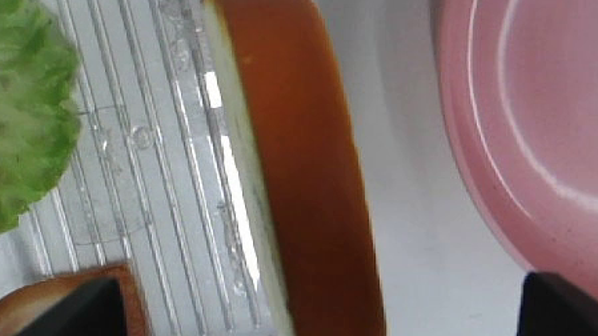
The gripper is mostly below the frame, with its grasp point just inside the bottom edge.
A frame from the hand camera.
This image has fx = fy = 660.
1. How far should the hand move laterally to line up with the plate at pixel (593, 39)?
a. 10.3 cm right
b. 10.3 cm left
a.
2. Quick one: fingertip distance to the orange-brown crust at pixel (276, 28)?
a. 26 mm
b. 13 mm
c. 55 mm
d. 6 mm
c.
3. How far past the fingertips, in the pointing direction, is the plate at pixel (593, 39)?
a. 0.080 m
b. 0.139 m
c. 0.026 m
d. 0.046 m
b.
